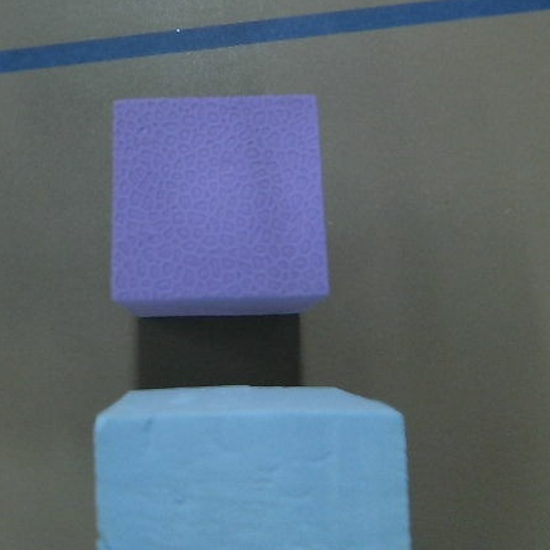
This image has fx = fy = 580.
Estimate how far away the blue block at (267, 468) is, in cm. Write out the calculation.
Actual span: about 5.8 cm
Edge pixels: (95, 468), (407, 468)
Span in pixels = 407 - 95 = 312 px
Depth = focal length * actual span / span in pixels = 580 * 5.8 / 312 = 10.8 cm
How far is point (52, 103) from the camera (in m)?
0.238
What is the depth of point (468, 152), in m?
0.230
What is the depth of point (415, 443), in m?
0.210
